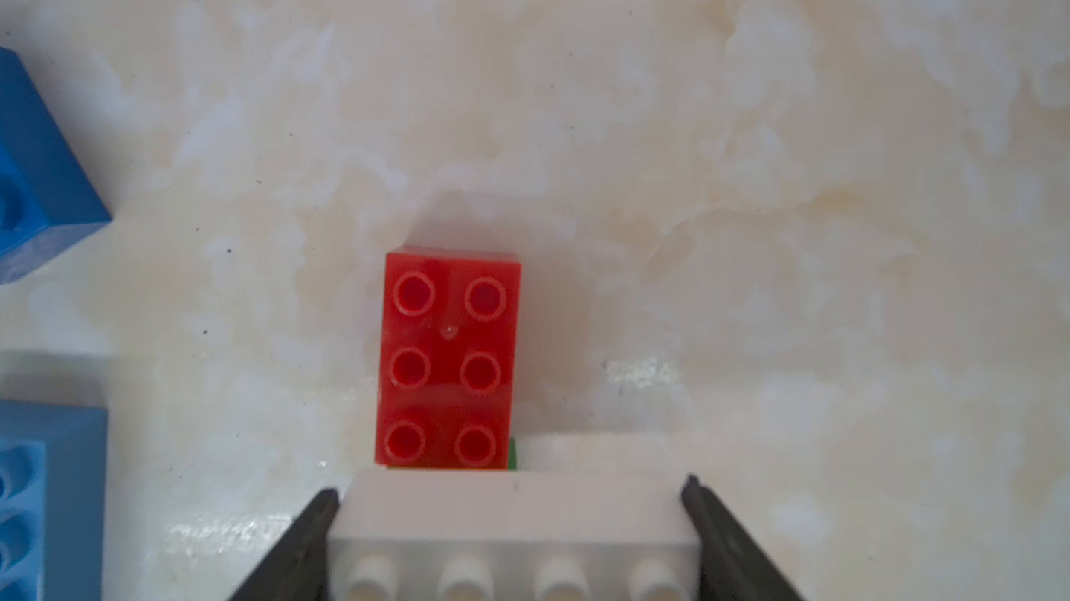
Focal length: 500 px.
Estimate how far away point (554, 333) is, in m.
0.14
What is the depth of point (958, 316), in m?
0.14
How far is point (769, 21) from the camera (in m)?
0.14
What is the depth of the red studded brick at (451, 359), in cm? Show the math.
Actual size ≈ 3.1 cm
Edge pixels: (381, 355), (513, 364)
Size in pixels = √((513 − 381)² + (364 − 355)²) = 132 px
Distance from the camera = focal length × actual size / size in pixels = 500 × 3.1 / 132 = 11.7 cm
